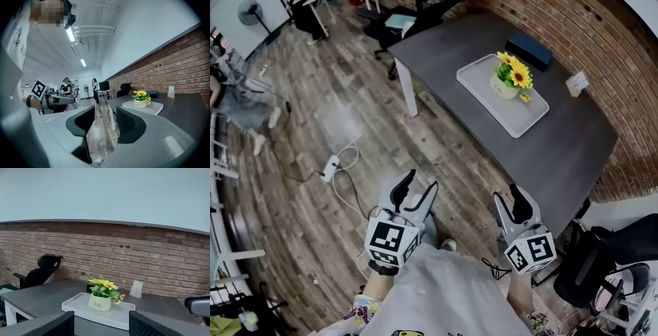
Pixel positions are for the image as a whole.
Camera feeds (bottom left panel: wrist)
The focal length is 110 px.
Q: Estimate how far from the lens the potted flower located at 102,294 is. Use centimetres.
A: 58.7 cm
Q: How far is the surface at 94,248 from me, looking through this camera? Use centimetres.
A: 123.7 cm
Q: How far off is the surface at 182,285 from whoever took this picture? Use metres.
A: 0.988 m
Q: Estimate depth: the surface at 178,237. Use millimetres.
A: 1036 mm
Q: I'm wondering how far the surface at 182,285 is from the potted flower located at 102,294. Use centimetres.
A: 87.9 cm
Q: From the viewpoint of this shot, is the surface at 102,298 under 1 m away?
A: yes
